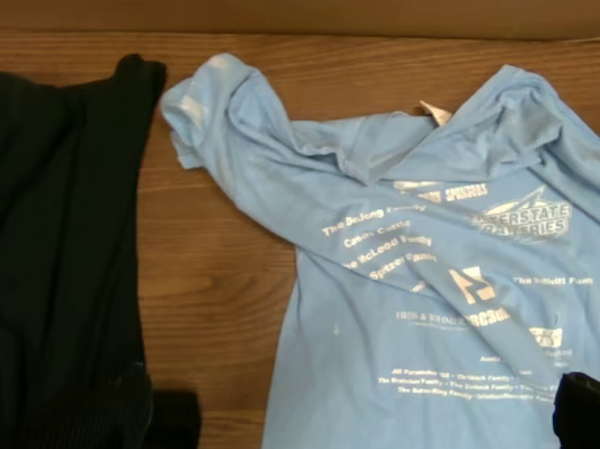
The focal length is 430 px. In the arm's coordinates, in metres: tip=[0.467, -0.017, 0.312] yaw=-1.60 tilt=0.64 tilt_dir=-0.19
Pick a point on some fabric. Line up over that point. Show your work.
Fabric: at (494, 236)
Spot straight below the gripper: (314, 329)
Gap right in the image: about 0.181 m
Gap up in the image: about 0.094 m
Image right, in the arm's axes = (cos(yaw), sin(yaw)) = (cos(-1.60), sin(-1.60)) = (-0.029, -1.000)
Image up, in the arm's axes = (-sin(yaw), cos(yaw)) = (1.000, -0.029)
Move = gap right * image right + gap up * image up = 0.181 * (-0.029, -1.000) + 0.094 * (1.000, -0.029) = (0.089, -0.184) m
New position = tip + move = (0.467, -0.017) + (0.089, -0.184) = (0.556, -0.201) m
Distance to move = sqrt(0.089^2 + (-0.184)^2) = 0.204 m
Lined up before moving (within 0.02 m)? 0.204 >= 0.02, so no
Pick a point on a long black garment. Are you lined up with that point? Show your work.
Long black garment: at (41, 144)
Spot straight below the gripper: (314, 329)
Gap right in the image: about -0.256 m
Gap up in the image: about 0.166 m
Image right, in the arm's axes = (cos(yaw), sin(yaw)) = (cos(-1.60), sin(-1.60)) = (-0.029, -1.000)
Image up, in the arm's axes = (-sin(yaw), cos(yaw)) = (1.000, -0.029)
Move = gap right * image right + gap up * image up = -0.256 * (-0.029, -1.000) + 0.166 * (1.000, -0.029) = (0.173, 0.251) m
New position = tip + move = (0.467, -0.017) + (0.173, 0.251) = (0.640, 0.234) m
Distance to move = sqrt(0.173^2 + 0.251^2) = 0.305 m
Lined up (within 0.02 m)? 0.305 >= 0.02, so no
